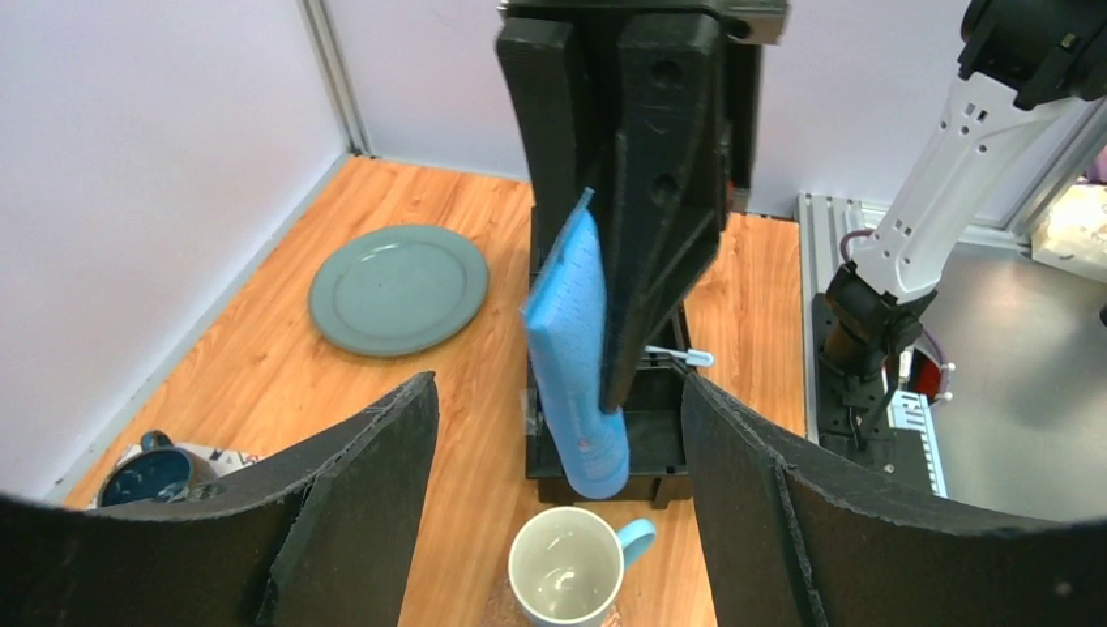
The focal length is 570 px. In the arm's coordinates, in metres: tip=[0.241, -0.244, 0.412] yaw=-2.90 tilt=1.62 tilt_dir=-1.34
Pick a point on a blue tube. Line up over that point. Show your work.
Blue tube: pixel (567, 303)
Going straight down, the gripper lands at: (558, 385)
Offset right in the image ≈ 0.003 m
Offset up in the image ≈ 0.015 m
Image right, in the arm's axes = (cos(yaw), sin(yaw)) = (cos(-2.90), sin(-2.90)) = (-0.971, -0.239)
Image up, in the arm's axes = (-sin(yaw), cos(yaw)) = (0.239, -0.971)
Move = offset right · image right + offset up · image up = 0.003 · (-0.971, -0.239) + 0.015 · (0.239, -0.971) = (0.001, -0.015) m
Goal = tip + move = (0.241, -0.244) + (0.001, -0.015) = (0.242, -0.259) m
Distance to move = √(0.001² + (-0.015)²) = 0.015 m
Lined up to begin with (within 0.02 m)? 0.015 < 0.02, so yes
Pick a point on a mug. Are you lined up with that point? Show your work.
Mug: pixel (571, 555)
Going straight down, the gripper lands at: (558, 385)
Offset right in the image ≈ -0.009 m, ignoring height (the point only appears right of the landing spot because of the viewpoint)
Offset up in the image ≈ 0.076 m, ignoring height (the point only appears below the landing spot because of the viewpoint)
Image right, in the arm's axes = (cos(yaw), sin(yaw)) = (cos(-2.90), sin(-2.90)) = (-0.971, -0.239)
Image up, in the arm's axes = (-sin(yaw), cos(yaw)) = (0.239, -0.971)
Move = offset right · image right + offset up · image up = -0.009 · (-0.971, -0.239) + 0.076 · (0.239, -0.971) = (0.027, -0.072) m
Goal = tip + move = (0.241, -0.244) + (0.027, -0.072) = (0.268, -0.316) m
Distance to move = √(0.027² + (-0.072)²) = 0.077 m
Lined up (within 0.02 m)? 0.077 ≥ 0.02, so no
